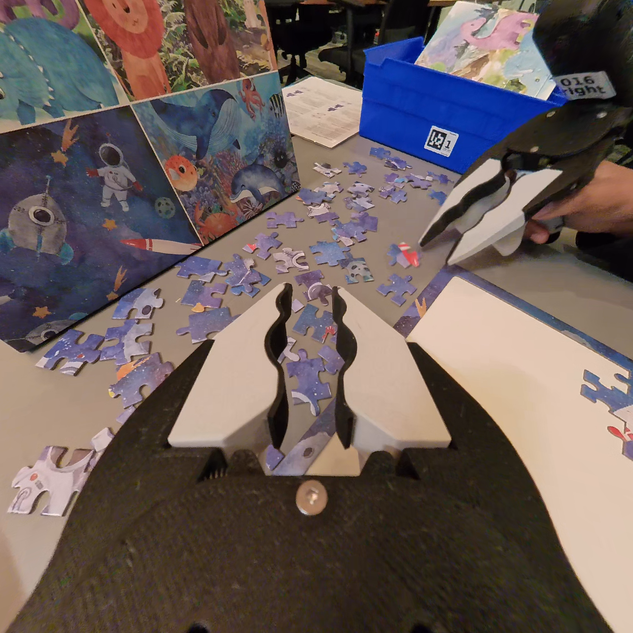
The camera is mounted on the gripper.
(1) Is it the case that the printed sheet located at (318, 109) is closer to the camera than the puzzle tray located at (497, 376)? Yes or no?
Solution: No
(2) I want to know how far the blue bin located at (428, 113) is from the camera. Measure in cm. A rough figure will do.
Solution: ~37 centimetres
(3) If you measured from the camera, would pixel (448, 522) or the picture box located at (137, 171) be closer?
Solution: Pixel (448, 522)
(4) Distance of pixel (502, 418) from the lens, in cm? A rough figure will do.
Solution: ~19 centimetres
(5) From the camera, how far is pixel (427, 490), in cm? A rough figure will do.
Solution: ~5 centimetres
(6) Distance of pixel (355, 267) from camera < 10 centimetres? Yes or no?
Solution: No
